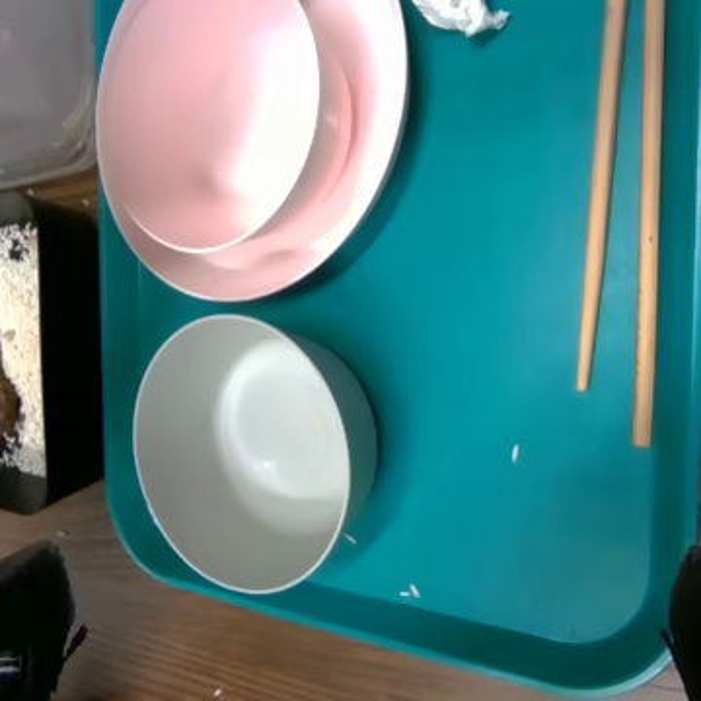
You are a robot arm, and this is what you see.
**To reach the round plate at pixel 365,117, how far do I go left or right, up or down, forward or back? Reply in plain English.**
In gripper coordinates, the offset from the fingertips to the round plate at pixel 365,117 is 0.003 m left, 0.049 m up and 0.211 m forward.

**To reach the chopsticks at pixel 649,199, how far do I go left or right, up or down, forward or back? Reply in plain English.**
In gripper coordinates, the offset from the fingertips to the chopsticks at pixel 649,199 is 0.099 m right, 0.026 m up and 0.155 m forward.

**To reach the pinkish bowl at pixel 209,121, how far do I go left or right, up or down, forward or back? Reply in plain English.**
In gripper coordinates, the offset from the fingertips to the pinkish bowl at pixel 209,121 is 0.082 m left, 0.043 m up and 0.263 m forward.

